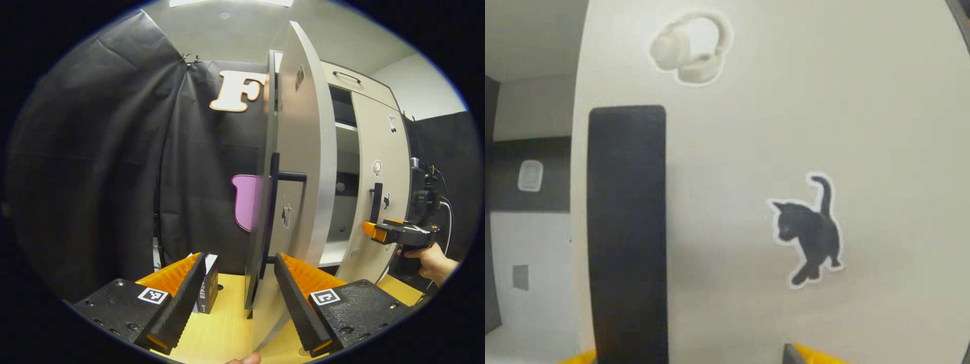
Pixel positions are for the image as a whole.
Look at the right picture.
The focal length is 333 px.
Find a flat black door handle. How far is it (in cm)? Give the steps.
Position in the image: (627, 249)
Edge pixels: (588, 259), (666, 258)
Size in the image = sqrt((666 - 588)^2 + (259 - 258)^2) = 78 px
Real size ≈ 3.0 cm
Distance = focal length * real size / size in the image = 333 * 3.0 / 78 = 12.8 cm
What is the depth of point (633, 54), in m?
0.147
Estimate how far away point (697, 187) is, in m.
0.150
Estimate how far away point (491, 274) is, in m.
0.427
